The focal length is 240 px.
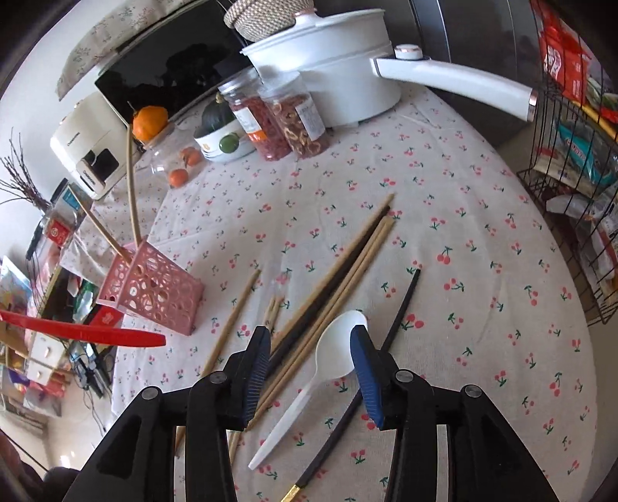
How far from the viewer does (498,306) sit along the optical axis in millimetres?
141

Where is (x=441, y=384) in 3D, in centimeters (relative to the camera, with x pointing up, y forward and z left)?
(-7.9, 13.5, -9.1)

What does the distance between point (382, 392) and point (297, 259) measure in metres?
0.175

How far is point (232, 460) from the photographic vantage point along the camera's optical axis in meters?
0.153

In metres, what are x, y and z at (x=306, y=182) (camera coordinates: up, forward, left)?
(0.113, 0.284, 0.005)

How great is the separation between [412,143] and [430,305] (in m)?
0.215

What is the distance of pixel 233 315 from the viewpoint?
22.5 cm

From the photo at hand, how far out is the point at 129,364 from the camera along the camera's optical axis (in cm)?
25.6

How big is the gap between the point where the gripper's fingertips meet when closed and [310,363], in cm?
6.2

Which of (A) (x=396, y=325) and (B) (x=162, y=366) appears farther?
(B) (x=162, y=366)

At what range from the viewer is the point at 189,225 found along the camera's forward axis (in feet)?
1.109

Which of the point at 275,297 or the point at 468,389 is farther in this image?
the point at 275,297

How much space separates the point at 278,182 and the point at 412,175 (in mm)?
173

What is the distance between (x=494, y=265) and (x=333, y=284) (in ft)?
0.471

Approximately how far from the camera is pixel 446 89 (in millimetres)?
176

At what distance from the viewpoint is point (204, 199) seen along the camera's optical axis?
35.6 cm

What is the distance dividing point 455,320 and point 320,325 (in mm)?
108

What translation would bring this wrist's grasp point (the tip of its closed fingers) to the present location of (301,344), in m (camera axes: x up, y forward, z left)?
(-0.022, 0.057, 0.009)

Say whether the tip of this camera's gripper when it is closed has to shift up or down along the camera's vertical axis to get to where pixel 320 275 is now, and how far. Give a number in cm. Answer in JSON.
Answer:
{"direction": "up", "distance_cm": 3.3}

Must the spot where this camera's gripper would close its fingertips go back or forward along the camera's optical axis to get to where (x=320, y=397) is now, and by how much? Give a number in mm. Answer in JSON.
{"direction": "forward", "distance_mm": 34}

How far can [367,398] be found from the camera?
8.0 cm

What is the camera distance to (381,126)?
11.51 inches

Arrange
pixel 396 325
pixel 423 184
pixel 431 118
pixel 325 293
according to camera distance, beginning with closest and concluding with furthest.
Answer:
pixel 396 325 → pixel 325 293 → pixel 423 184 → pixel 431 118

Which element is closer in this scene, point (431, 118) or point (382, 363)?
point (382, 363)

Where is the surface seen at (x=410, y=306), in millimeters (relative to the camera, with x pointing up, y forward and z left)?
(-27, 173, -77)

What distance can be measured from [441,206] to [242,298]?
219mm

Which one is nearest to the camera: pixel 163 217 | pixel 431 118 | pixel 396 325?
pixel 396 325
